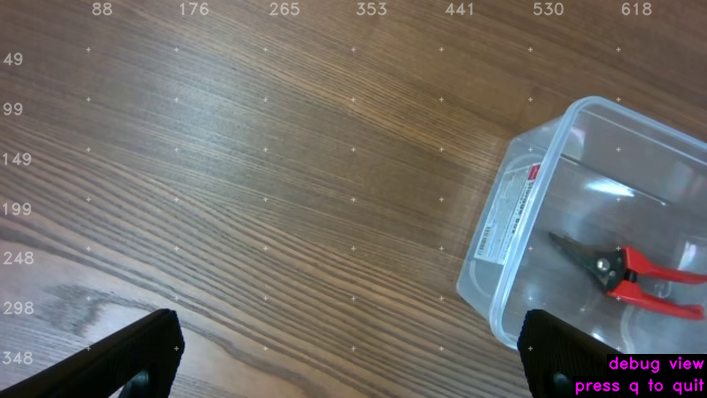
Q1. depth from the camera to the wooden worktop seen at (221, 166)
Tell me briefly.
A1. About 31.7 centimeters.

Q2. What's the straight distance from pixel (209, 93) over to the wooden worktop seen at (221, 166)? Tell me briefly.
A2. Roughly 6.6 centimeters in a straight line.

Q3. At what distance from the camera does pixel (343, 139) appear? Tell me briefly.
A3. Its depth is about 32.8 centimeters.

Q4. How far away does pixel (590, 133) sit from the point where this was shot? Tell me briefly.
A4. The camera is 34.4 centimeters from pixel (590, 133).

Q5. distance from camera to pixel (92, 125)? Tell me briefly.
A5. Roughly 30.7 centimeters.

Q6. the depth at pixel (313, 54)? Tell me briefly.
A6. 32.6 centimeters or so.

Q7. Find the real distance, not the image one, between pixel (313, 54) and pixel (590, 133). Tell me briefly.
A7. It comes to 27.5 centimeters.

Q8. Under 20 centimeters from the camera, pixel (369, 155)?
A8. No

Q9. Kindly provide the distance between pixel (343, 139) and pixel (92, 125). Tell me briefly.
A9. The distance is about 21.8 centimeters.

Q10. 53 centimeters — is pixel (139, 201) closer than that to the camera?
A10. Yes

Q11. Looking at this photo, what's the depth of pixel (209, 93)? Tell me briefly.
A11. That's 31.7 centimeters.

